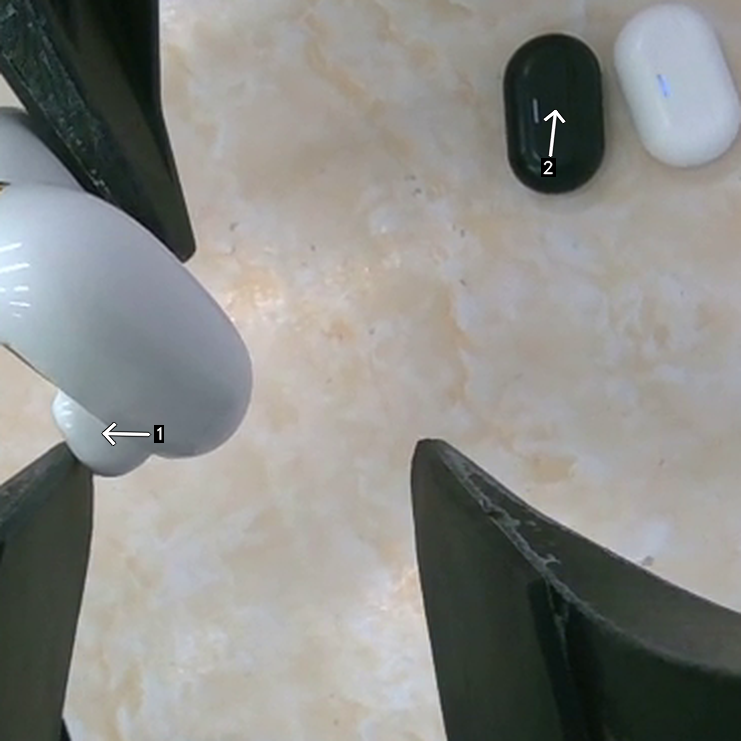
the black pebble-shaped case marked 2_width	0.040m
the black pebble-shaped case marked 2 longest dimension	0.065m
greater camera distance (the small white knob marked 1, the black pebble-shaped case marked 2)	the black pebble-shaped case
